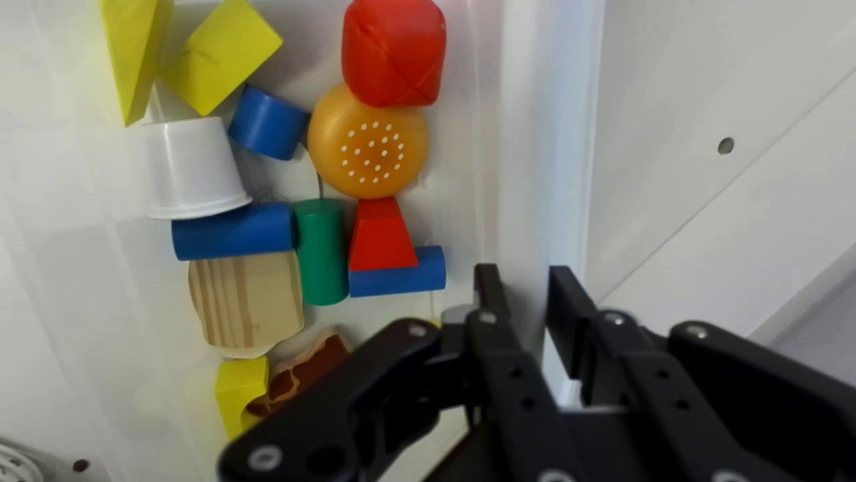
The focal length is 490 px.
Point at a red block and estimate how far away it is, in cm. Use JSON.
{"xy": [382, 248], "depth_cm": 28.2}
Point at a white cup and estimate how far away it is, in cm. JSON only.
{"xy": [197, 189], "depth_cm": 23.7}
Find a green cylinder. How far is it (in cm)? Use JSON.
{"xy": [319, 213], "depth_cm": 27.8}
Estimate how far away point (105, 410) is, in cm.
32.6
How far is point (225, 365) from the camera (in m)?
0.327
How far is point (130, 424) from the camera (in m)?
0.335
